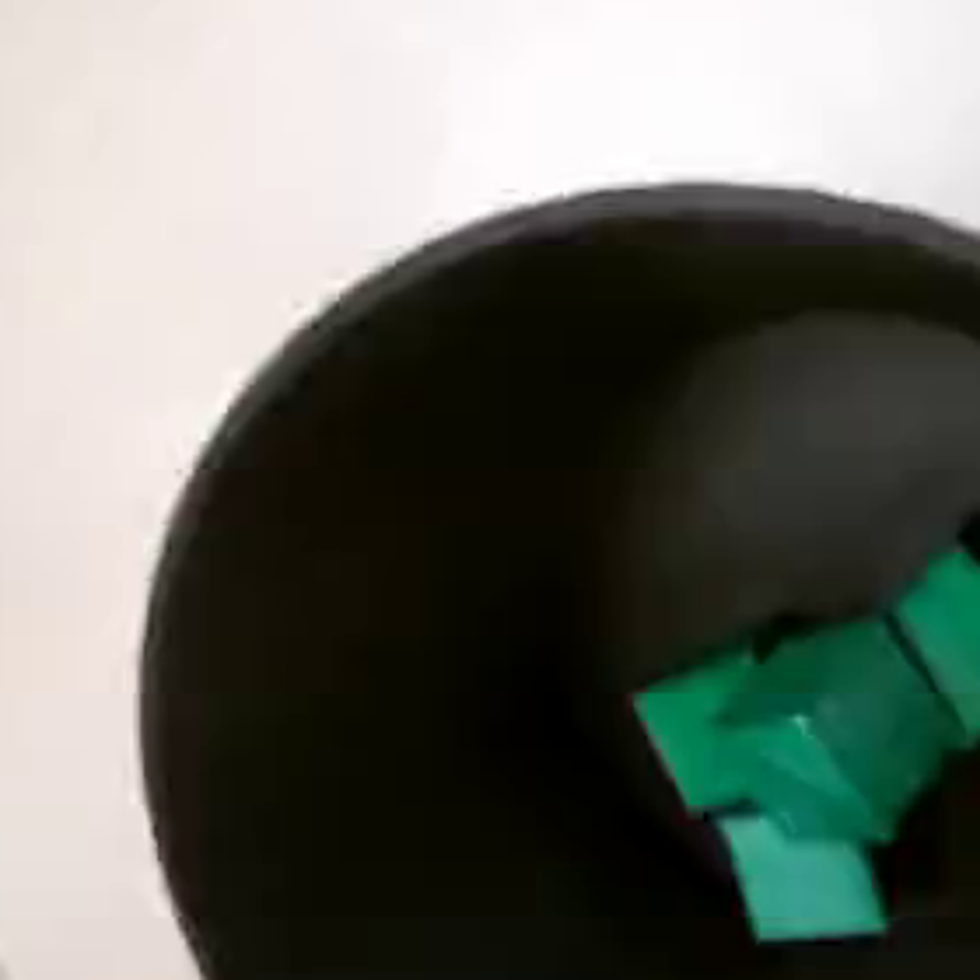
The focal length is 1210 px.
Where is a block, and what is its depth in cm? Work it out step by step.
Position in the image: (810, 887)
Opposite edges: (736, 879), (869, 870)
Size in pixels = √((869 - 736)² + (879 - 870)²) = 133 px
Actual size ≈ 2.3 cm
Distance from the camera = focal length · actual size / size in pixels = 1210 · 2.3 / 133 = 20.9 cm
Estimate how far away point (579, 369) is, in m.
0.19
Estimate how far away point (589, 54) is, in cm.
22.2
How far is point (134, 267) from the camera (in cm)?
27.8
